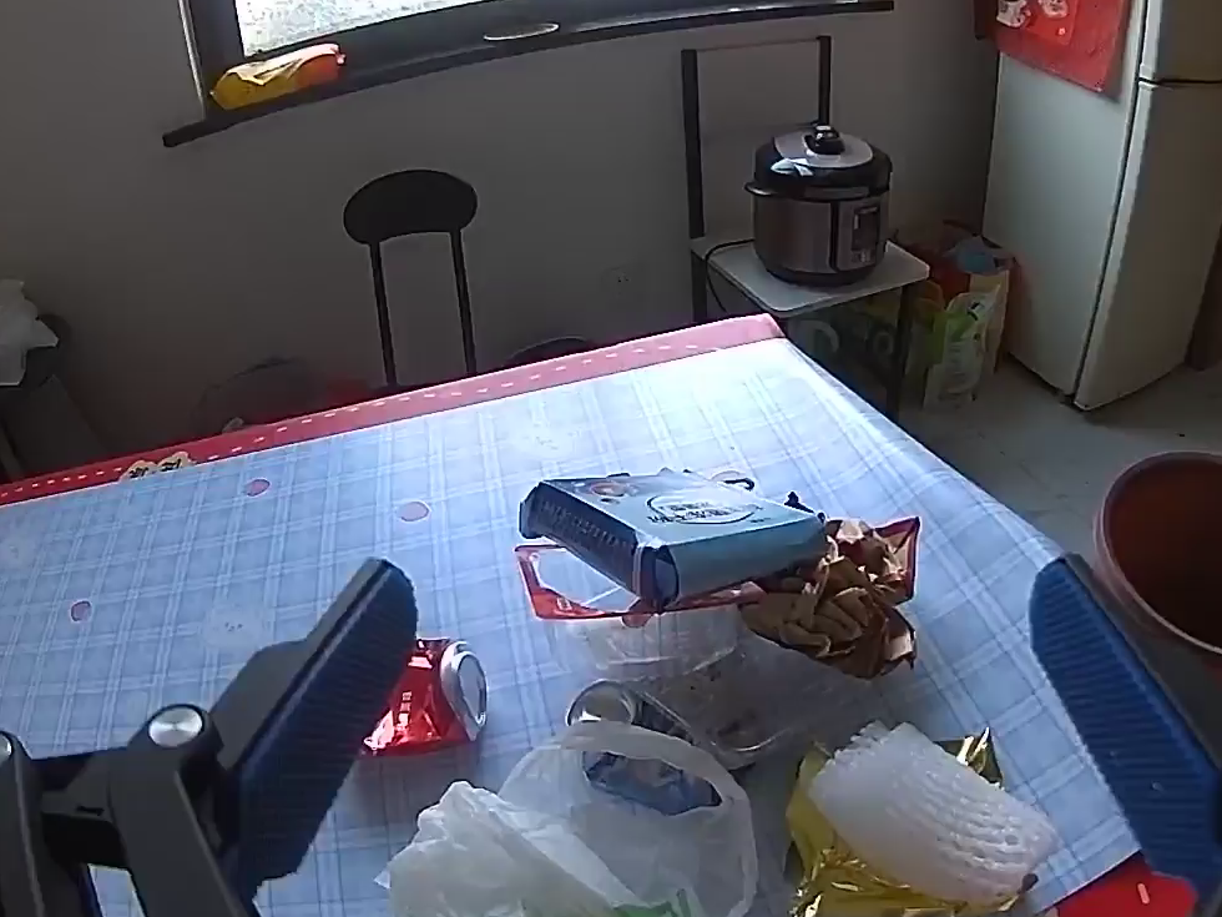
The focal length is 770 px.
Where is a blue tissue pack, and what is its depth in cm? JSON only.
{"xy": [673, 535], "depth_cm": 39.2}
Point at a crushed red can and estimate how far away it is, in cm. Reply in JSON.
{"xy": [438, 705], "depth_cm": 40.9}
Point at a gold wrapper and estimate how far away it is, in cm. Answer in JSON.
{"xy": [839, 891], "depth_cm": 33.0}
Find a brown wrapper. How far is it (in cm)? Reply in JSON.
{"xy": [839, 614], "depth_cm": 40.6}
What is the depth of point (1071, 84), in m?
1.54
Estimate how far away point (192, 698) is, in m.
0.43
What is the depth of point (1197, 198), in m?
1.60
